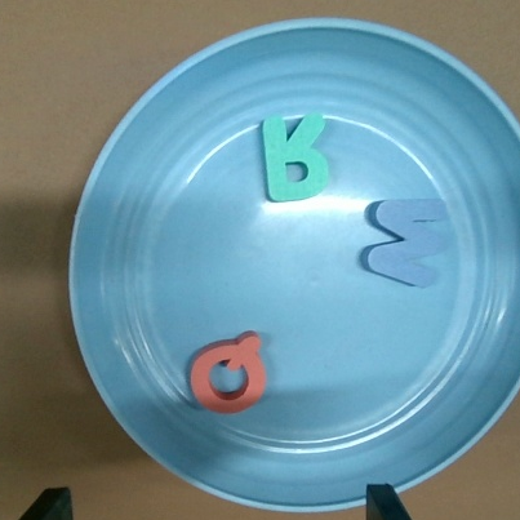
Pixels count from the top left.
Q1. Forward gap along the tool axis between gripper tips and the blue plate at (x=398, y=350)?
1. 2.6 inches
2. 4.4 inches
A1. 1. 2.6 inches

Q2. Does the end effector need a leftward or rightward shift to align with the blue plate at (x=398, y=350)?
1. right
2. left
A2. 1. right

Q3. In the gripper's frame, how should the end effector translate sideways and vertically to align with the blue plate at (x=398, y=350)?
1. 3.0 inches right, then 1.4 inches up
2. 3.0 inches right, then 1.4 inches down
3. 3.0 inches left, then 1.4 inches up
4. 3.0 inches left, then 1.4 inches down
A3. 1. 3.0 inches right, then 1.4 inches up

